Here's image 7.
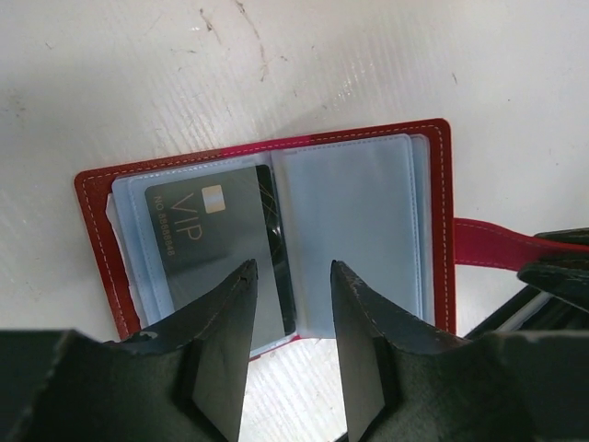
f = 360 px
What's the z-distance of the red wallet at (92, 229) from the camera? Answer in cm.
14.1 centimeters
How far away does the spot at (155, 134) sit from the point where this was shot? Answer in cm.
14.6 centimeters
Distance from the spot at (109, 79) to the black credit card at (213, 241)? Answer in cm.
7.4 centimeters
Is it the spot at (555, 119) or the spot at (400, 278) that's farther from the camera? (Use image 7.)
The spot at (555, 119)
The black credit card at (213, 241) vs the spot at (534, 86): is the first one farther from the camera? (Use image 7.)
Nope
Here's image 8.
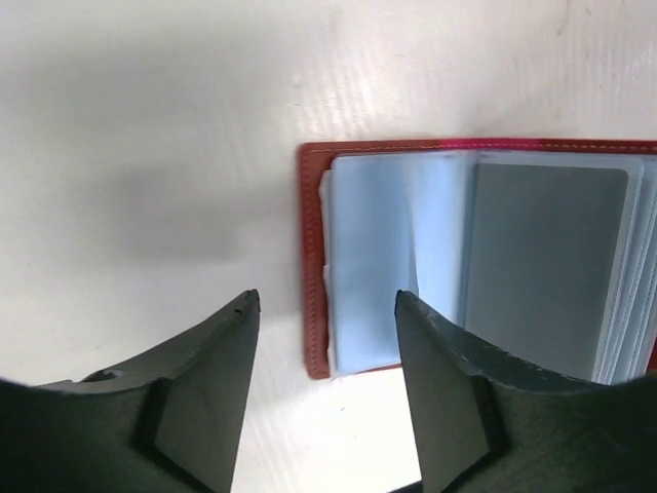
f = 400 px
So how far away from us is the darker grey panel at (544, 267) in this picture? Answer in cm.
14.7 centimeters
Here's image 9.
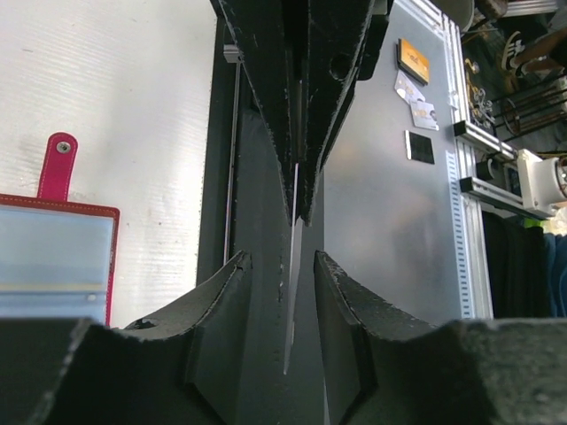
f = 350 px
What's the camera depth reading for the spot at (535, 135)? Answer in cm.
366.1 centimeters
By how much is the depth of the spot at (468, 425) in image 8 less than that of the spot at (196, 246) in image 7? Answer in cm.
8.0 centimeters
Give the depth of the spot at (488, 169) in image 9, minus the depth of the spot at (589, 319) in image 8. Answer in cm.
65.8 centimeters
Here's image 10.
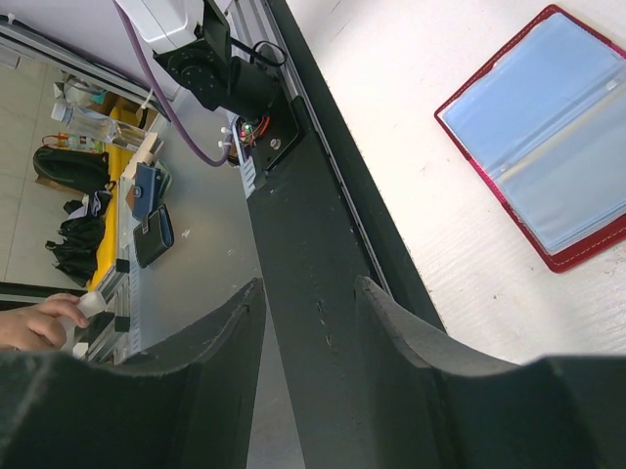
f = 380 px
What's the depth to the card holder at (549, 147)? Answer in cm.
23.8 centimeters
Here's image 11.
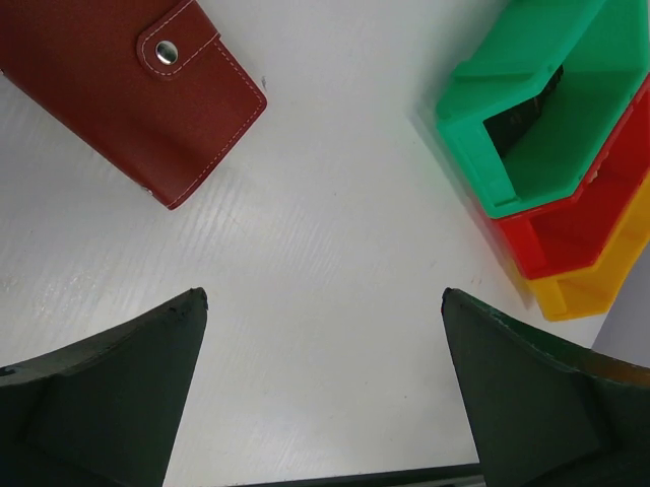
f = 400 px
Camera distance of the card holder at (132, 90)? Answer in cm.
17.4 centimeters
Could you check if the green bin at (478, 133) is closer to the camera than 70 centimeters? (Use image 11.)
Yep
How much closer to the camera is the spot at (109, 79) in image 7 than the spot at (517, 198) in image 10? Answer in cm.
10.9 centimeters
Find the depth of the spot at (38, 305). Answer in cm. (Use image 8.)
15.1 centimeters
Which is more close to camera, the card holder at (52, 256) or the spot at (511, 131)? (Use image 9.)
The card holder at (52, 256)
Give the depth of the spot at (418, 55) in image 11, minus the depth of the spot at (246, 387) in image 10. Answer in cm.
17.5 centimeters
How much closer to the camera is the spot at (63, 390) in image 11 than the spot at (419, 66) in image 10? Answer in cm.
26.6 centimeters
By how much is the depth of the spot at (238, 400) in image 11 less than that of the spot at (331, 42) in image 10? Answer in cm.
15.2 centimeters
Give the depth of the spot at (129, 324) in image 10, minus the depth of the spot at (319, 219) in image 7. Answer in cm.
52.0 centimeters
